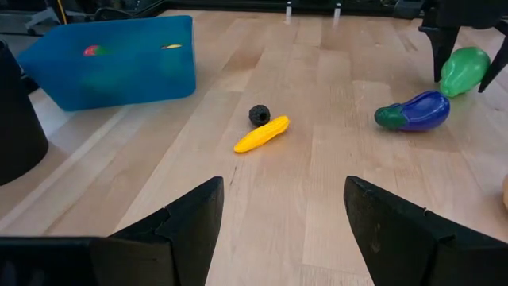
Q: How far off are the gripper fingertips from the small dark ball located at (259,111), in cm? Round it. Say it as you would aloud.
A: seventeen centimetres
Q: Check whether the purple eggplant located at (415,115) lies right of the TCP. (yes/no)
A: yes
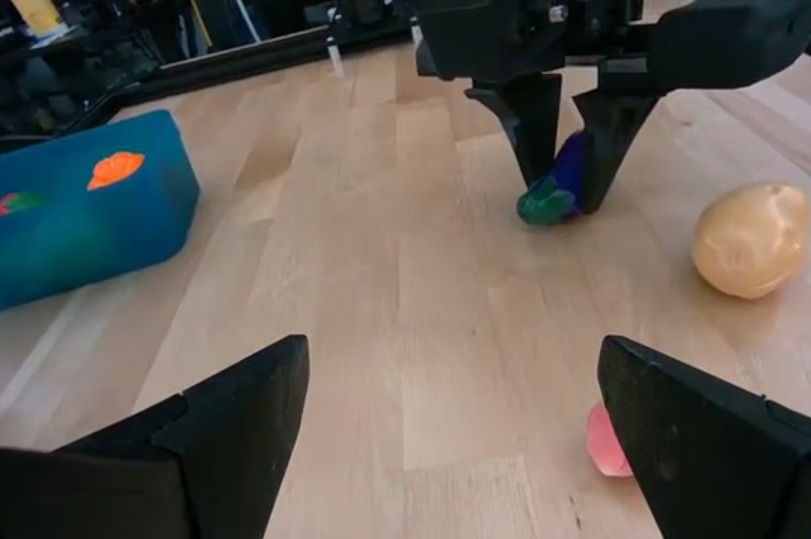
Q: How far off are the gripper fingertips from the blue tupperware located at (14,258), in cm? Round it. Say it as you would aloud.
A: thirty-four centimetres
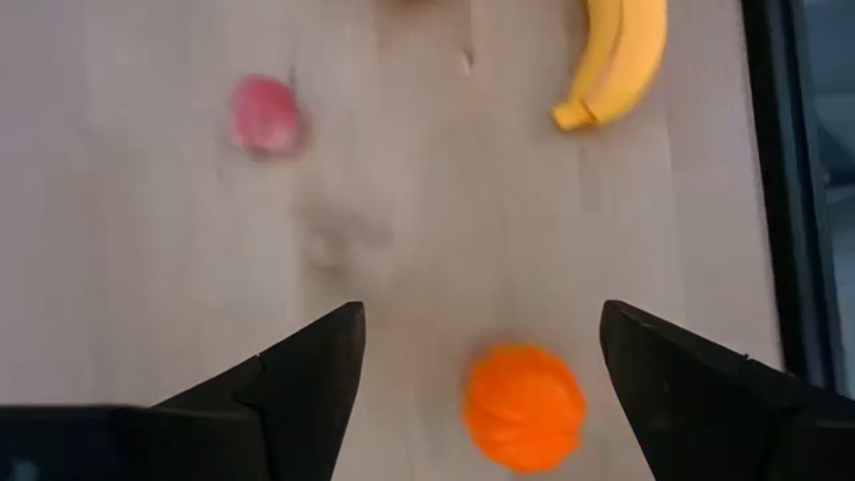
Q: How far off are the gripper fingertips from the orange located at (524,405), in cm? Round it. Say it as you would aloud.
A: seven centimetres
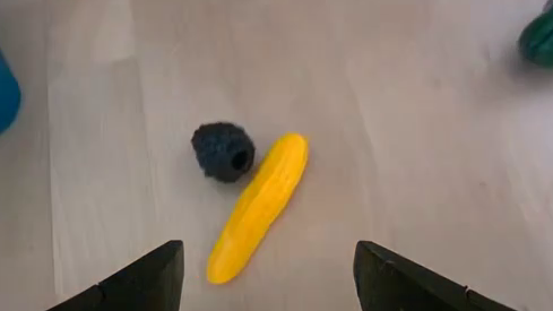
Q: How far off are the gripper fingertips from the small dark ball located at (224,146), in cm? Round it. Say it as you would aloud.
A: five centimetres
